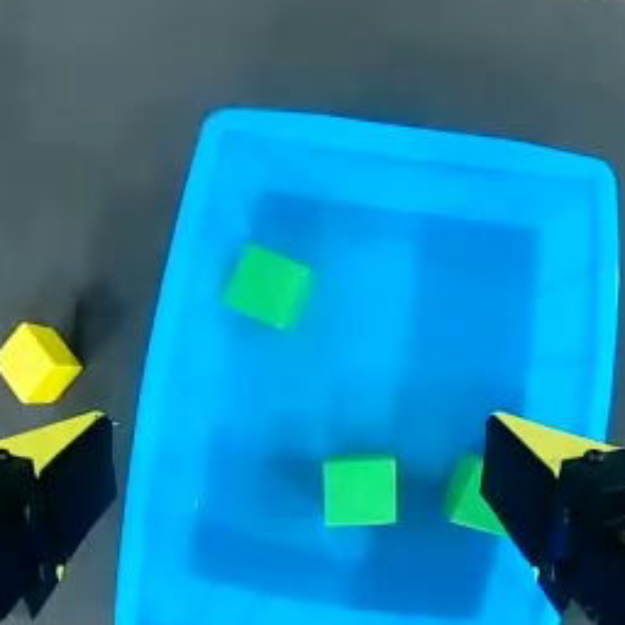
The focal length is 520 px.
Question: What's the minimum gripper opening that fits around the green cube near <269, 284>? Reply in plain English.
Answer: It measures about 1.3 in.

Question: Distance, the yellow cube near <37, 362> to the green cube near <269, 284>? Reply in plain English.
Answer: It comes to 4.9 in.

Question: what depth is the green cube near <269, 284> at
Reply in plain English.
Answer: The depth is 8.7 in.

